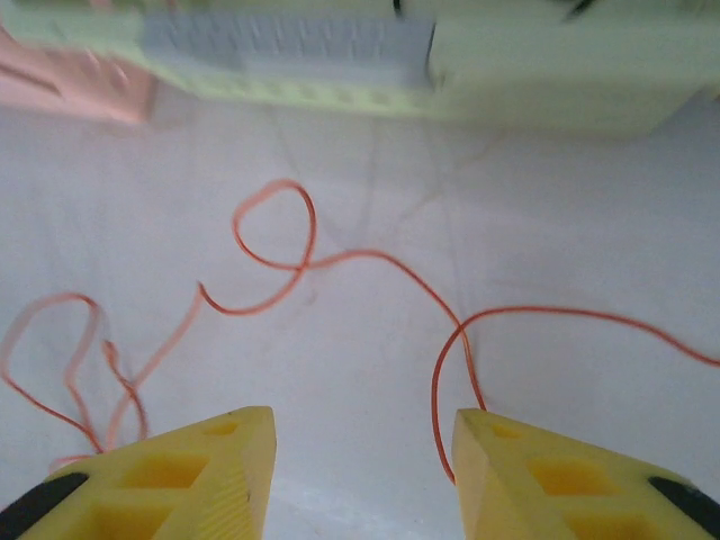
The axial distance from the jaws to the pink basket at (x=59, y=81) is 119 millimeters.
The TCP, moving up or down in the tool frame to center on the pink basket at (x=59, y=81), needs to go 61 millimeters up.
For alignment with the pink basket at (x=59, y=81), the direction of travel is left.
